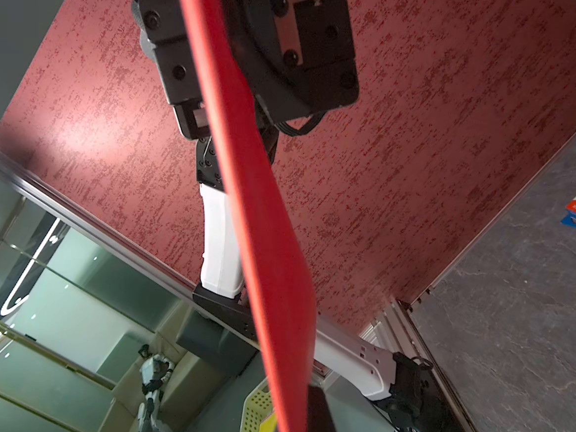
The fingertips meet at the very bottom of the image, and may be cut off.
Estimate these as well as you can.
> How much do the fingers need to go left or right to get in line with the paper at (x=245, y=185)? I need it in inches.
0.5 in left.
